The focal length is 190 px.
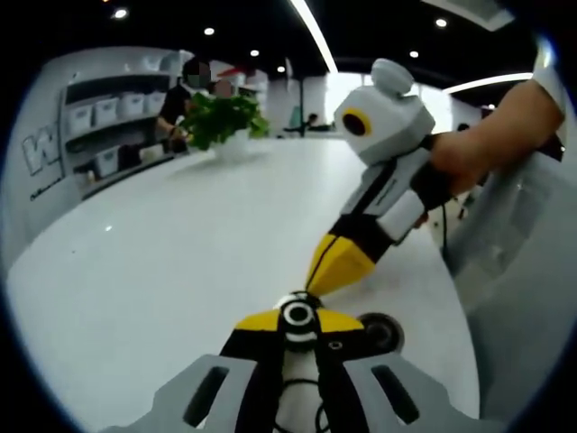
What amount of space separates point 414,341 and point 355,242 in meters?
0.100

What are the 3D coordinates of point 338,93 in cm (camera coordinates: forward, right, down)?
(402.7, 112.9, -329.2)

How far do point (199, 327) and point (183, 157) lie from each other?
1.219 m

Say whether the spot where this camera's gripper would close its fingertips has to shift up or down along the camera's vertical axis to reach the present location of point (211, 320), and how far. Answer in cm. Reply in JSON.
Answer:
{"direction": "down", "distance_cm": 2.4}

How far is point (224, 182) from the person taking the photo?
47.1 centimetres

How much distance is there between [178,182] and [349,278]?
576mm

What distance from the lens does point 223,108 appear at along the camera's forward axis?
559 mm

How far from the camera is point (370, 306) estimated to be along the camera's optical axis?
0.481 ft

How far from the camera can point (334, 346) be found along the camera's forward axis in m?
0.067

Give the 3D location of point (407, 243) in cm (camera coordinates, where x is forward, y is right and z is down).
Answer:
(22.7, 15.2, 2.9)

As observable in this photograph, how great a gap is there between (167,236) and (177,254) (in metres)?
0.060

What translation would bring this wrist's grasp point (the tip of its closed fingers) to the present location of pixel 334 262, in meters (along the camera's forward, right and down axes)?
(0.006, 0.022, -0.032)

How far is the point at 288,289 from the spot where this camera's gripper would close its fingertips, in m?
0.054

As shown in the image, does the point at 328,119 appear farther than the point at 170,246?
Yes

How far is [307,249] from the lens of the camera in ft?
0.727

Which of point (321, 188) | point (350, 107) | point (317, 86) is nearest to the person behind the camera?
point (350, 107)

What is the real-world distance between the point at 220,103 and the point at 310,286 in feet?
2.293

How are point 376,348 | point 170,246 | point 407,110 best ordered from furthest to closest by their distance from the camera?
point 170,246 → point 407,110 → point 376,348

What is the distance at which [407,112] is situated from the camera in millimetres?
106

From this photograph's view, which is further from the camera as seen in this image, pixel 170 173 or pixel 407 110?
pixel 170 173

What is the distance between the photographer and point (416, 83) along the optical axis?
3.189m

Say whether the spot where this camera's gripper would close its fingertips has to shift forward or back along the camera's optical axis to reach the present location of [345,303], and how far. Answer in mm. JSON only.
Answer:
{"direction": "forward", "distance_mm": 37}

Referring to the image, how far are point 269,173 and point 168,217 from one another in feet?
1.015

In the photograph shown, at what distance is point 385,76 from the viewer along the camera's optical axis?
10.3 centimetres

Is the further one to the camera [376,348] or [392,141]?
[392,141]

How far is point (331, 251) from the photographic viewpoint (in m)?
0.129

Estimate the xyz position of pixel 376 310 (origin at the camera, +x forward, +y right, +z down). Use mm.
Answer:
(141, 70, 76)
